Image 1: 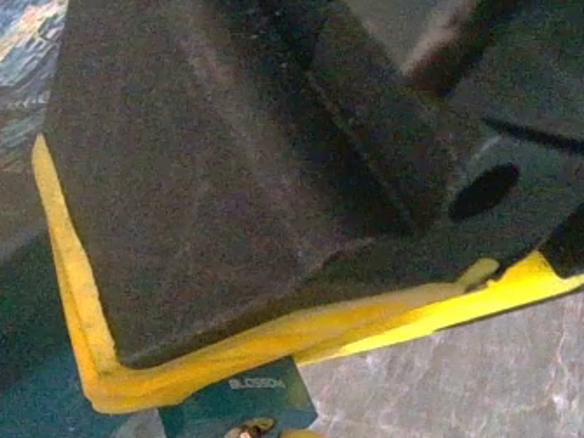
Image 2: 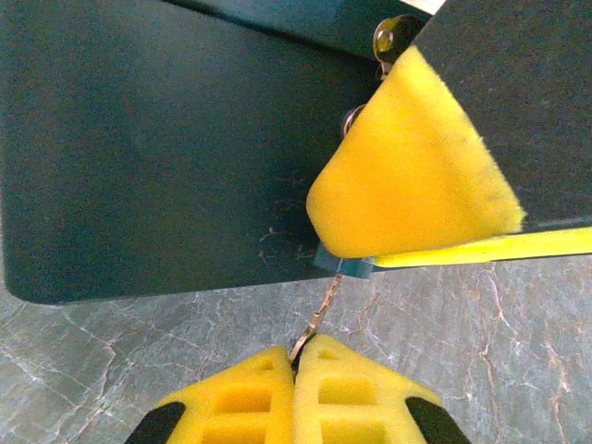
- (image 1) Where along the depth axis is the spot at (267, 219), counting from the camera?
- 55mm.
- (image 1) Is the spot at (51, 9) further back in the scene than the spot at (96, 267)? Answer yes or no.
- Yes.
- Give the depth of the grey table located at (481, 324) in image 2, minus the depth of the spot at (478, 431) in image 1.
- 54mm.
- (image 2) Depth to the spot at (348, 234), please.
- 75mm.
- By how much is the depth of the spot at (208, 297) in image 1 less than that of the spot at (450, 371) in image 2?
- 159mm.
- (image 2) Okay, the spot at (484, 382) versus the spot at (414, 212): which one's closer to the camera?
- The spot at (414, 212).
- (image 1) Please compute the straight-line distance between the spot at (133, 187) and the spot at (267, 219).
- 21mm.
